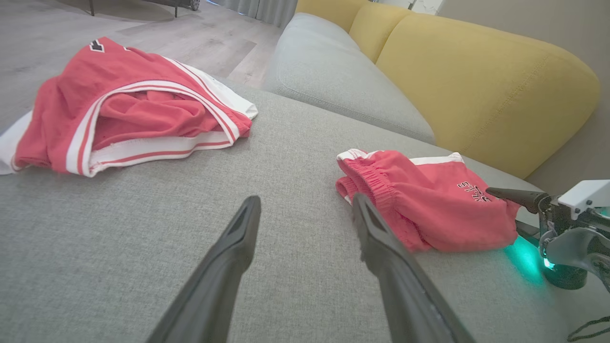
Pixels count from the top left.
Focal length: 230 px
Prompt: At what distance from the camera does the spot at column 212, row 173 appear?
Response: About 23.4 cm.

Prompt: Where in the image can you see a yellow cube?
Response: No yellow cube visible.

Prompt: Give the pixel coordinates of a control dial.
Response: No control dial visible.

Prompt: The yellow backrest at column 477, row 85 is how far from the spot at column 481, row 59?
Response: About 9.2 cm.

